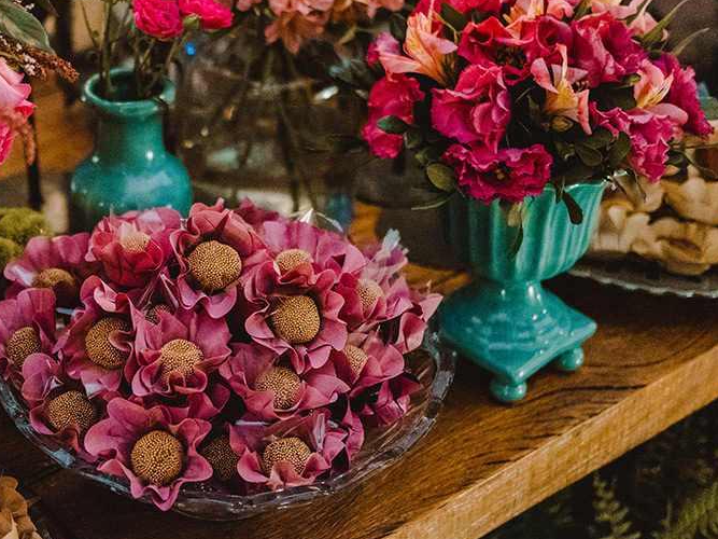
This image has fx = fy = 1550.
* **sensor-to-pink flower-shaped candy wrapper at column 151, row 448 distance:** 0.754 metres
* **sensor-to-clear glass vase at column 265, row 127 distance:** 1.070 metres
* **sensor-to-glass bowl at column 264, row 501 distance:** 0.758 metres
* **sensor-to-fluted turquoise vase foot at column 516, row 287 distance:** 0.907 metres
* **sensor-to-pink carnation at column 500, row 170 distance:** 0.809 metres
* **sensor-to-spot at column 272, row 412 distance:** 0.761 metres
